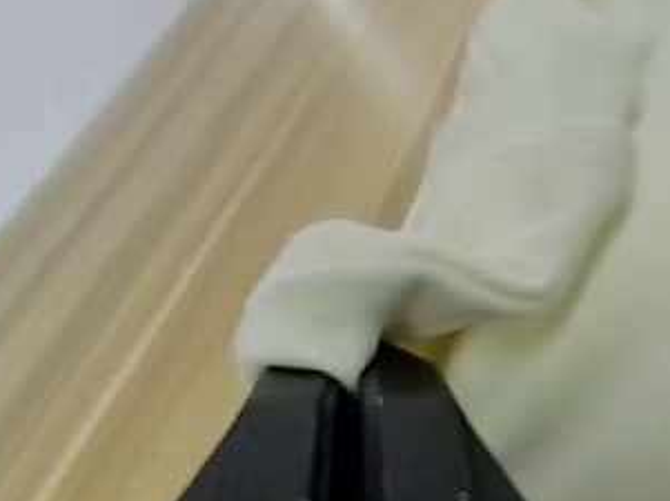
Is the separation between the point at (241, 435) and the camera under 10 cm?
Yes.
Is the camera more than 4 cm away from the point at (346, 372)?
Yes.
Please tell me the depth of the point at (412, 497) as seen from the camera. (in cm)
6.2 cm.
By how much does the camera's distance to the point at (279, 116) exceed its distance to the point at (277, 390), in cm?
31.7 cm.
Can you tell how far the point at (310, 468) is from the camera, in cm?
6.5 cm.
